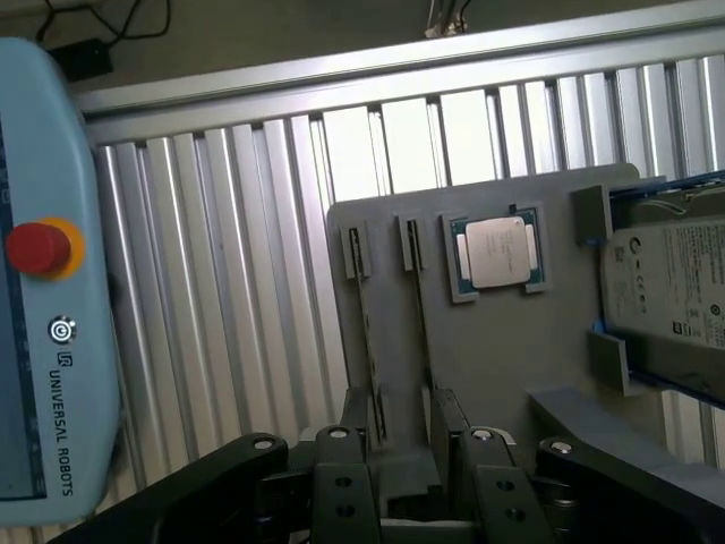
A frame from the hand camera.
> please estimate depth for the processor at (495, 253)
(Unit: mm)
280 mm
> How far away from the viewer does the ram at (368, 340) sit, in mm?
293 mm
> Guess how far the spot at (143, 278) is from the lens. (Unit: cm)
30.5 cm
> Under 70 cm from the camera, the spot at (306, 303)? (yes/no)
yes
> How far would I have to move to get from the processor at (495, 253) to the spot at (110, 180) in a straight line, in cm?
26.1 cm
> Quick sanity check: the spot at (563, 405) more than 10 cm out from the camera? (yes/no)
yes
